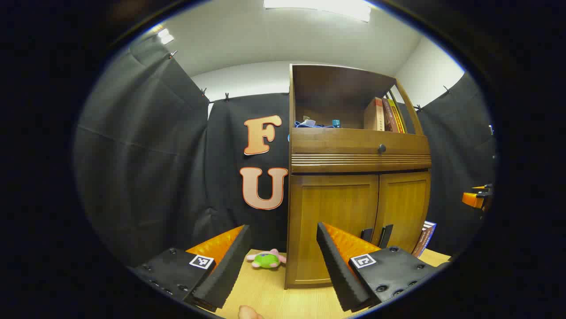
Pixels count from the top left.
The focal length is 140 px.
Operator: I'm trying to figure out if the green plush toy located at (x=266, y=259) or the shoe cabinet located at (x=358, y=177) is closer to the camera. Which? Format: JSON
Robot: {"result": "shoe cabinet"}
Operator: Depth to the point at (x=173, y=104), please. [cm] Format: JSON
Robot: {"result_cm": 55.7}
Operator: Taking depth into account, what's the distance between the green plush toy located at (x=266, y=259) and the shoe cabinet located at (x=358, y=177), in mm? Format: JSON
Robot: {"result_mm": 650}
